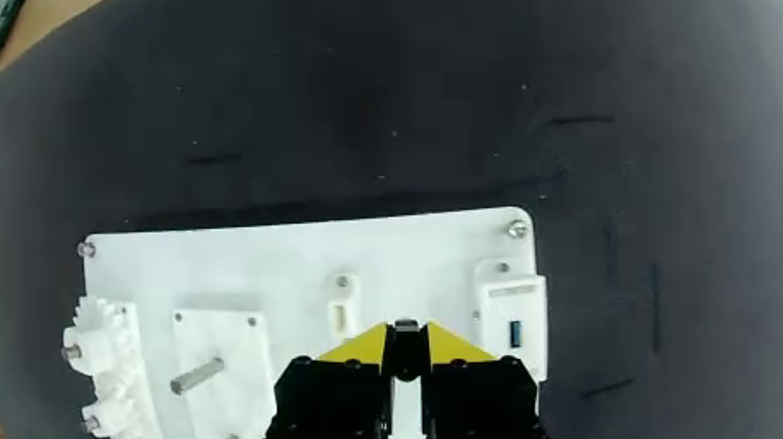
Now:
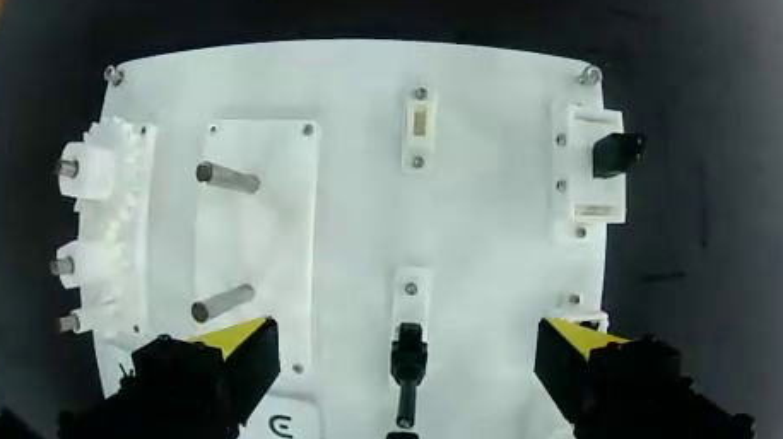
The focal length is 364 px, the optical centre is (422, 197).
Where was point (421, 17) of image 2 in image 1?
[339, 186]
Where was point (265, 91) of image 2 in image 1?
[213, 279]
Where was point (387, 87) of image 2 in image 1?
[315, 272]
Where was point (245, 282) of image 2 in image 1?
[232, 433]
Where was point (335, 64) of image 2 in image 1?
[266, 252]
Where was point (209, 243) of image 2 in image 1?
[200, 404]
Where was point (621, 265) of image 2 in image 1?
[560, 391]
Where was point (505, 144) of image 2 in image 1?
[430, 315]
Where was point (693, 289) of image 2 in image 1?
[643, 391]
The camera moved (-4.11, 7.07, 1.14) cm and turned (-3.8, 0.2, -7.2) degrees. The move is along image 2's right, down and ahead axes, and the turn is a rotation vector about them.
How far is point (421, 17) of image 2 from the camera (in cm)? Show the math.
Match in image 1: (339, 186)
Lens distortion: too large to triangulate
Estimated depth ≈ 17.3 cm
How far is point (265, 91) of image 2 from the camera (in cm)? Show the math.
Match in image 1: (213, 279)
Lens distortion: too large to triangulate
Estimated depth ≈ 16.0 cm
